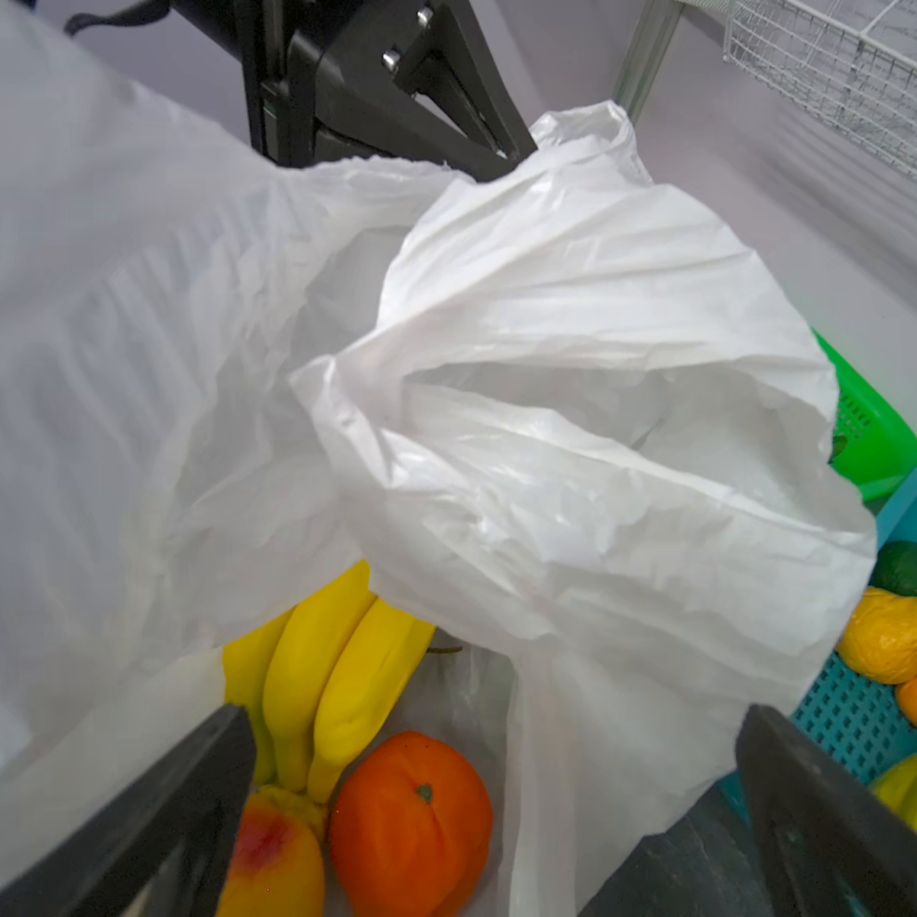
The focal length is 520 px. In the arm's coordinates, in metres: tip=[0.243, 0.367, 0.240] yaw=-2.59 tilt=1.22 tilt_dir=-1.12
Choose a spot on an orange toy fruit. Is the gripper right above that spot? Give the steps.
Orange toy fruit: at (416, 813)
Where the gripper would land: (380, 855)
Error right in the picture: about 0.013 m
Error up in the picture: about 0.013 m
Picture right, in the arm's axes = (cos(yaw), sin(yaw)) = (cos(-2.59), sin(-2.59)) = (-0.852, -0.524)
Picture up, in the arm's axes = (-sin(yaw), cos(yaw)) = (0.524, -0.852)
Move = error right * picture right + error up * picture up = 0.013 * (-0.852, -0.524) + 0.013 * (0.524, -0.852) = (-0.004, -0.018) m
Target = tip + move = (0.243, 0.367) + (-0.004, -0.018) = (0.239, 0.349) m
Distance to move = sqrt((-0.004)^2 + (-0.018)^2) = 0.018 m
Lined up (within 0.02 m)? 0.018 < 0.02, so yes
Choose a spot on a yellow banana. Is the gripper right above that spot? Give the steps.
Yellow banana: at (380, 660)
Where the gripper would land: (380, 855)
Error right in the picture: about -0.012 m
Error up in the picture: about 0.064 m
Picture right, in the arm's axes = (cos(yaw), sin(yaw)) = (cos(-2.59), sin(-2.59)) = (-0.852, -0.524)
Picture up, in the arm's axes = (-sin(yaw), cos(yaw)) = (0.524, -0.852)
Move = error right * picture right + error up * picture up = -0.012 * (-0.852, -0.524) + 0.064 * (0.524, -0.852) = (0.044, -0.048) m
Target = tip + move = (0.243, 0.367) + (0.044, -0.048) = (0.287, 0.319) m
Distance to move = sqrt(0.044^2 + (-0.048)^2) = 0.065 m
Lined up (within 0.02 m)? 0.065 >= 0.02, so no
